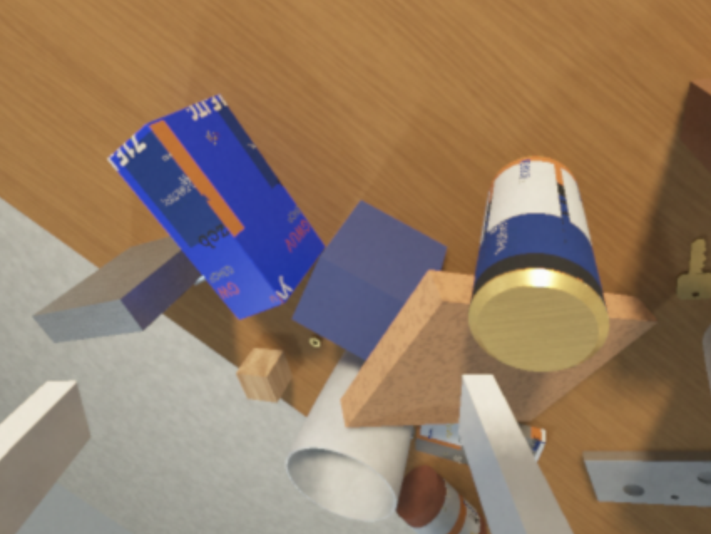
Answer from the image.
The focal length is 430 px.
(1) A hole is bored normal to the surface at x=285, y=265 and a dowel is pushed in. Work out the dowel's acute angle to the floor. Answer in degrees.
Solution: 0 degrees
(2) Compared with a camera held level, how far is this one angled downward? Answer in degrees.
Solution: 51 degrees
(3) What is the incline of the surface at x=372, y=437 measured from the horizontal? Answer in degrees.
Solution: 89 degrees
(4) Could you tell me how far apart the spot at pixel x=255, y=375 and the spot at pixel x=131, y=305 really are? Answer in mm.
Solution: 156 millimeters
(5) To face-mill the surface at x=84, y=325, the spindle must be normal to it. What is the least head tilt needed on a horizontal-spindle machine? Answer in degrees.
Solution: 90 degrees
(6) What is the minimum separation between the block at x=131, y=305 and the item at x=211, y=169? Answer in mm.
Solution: 42 millimeters
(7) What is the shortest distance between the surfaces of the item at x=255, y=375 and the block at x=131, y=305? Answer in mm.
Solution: 114 millimeters
